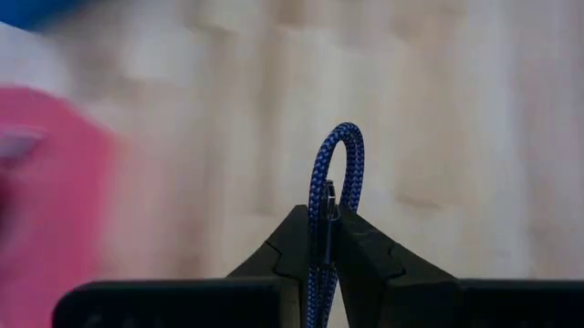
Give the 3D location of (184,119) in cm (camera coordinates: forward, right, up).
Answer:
(22.6, -8.4, 3.6)

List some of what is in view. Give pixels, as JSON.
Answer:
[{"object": "braided dark-blue cable", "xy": [317, 186]}]

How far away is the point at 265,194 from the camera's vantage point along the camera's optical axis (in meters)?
0.215

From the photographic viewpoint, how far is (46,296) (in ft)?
0.686

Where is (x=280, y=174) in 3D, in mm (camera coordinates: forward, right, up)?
(217, -10, -6)

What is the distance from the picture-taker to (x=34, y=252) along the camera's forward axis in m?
0.215

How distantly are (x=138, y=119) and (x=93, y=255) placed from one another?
0.105 m

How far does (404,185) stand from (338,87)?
0.087 m

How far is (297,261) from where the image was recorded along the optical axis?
0.065 metres

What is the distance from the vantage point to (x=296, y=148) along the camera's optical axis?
22.0 cm

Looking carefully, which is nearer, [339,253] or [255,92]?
[339,253]

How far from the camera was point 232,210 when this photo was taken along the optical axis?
8.45 inches

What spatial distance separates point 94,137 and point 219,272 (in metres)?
0.143

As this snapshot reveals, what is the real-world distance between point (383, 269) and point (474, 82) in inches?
8.50

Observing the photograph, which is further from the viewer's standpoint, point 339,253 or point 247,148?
point 247,148

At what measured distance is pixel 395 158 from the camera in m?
0.216

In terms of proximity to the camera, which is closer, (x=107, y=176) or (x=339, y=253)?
(x=339, y=253)

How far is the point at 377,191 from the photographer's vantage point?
213 mm
